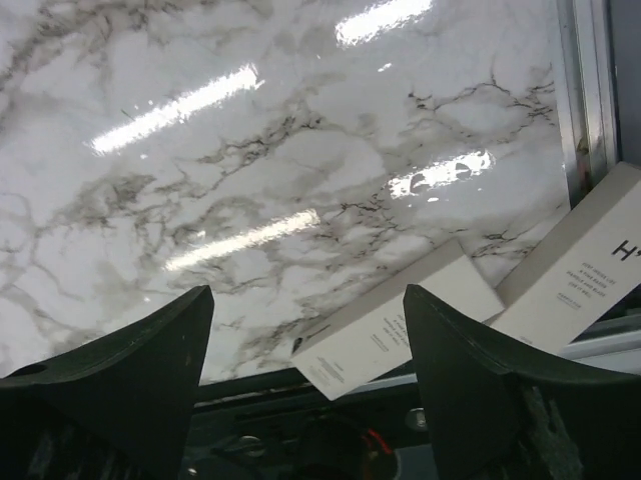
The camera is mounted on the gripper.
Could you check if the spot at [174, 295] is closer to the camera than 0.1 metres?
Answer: No
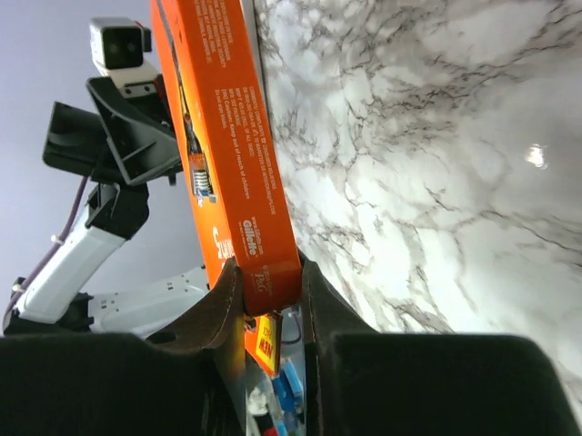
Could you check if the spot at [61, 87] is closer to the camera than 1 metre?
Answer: Yes
